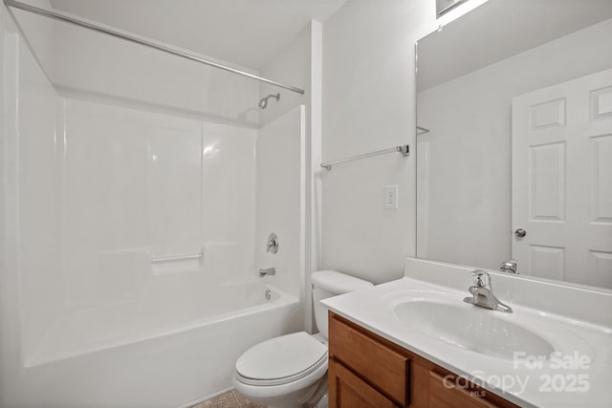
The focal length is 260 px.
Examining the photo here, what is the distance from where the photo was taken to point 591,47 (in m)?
0.82

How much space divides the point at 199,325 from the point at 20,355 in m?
0.69

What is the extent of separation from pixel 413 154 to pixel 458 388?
993 mm

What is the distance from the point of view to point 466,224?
1.12m

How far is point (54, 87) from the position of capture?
178 centimetres

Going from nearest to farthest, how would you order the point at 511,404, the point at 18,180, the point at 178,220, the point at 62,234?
the point at 511,404, the point at 18,180, the point at 62,234, the point at 178,220

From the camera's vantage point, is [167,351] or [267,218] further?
[267,218]

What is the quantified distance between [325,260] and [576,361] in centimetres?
135

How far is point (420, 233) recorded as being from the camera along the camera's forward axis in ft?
4.21

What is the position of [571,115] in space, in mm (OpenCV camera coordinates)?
(846, -284, 844)

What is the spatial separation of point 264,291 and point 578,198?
2.00m

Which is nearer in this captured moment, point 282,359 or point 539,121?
point 539,121

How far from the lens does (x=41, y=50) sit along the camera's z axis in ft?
5.02

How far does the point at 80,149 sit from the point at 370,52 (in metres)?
2.02

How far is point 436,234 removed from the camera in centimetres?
122

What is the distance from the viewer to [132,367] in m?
1.28

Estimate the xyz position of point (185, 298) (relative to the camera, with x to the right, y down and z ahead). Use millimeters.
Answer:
(-978, 765, 2139)

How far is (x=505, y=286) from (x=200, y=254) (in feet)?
6.80

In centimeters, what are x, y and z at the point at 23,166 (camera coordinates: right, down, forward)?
(-133, -18, 125)

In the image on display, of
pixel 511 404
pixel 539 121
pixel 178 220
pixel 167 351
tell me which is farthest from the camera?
pixel 178 220

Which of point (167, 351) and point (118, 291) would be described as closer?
point (167, 351)

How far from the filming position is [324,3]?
5.59ft

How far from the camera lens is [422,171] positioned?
1.28m
